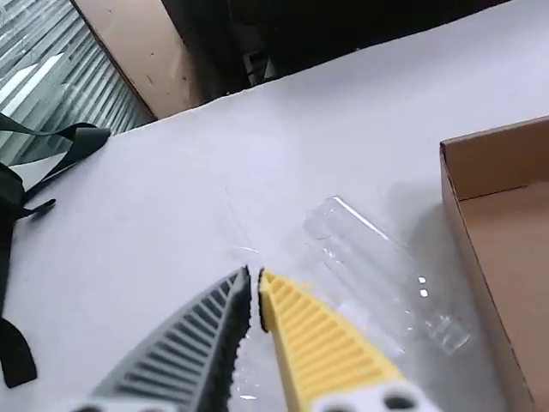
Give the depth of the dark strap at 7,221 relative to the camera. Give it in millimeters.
440

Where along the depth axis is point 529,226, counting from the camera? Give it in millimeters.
238

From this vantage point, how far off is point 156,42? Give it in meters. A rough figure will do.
1.45

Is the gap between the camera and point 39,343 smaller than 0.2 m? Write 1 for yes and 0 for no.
0

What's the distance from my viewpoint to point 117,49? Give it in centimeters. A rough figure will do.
121

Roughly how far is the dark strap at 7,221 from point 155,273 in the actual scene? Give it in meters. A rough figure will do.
0.23

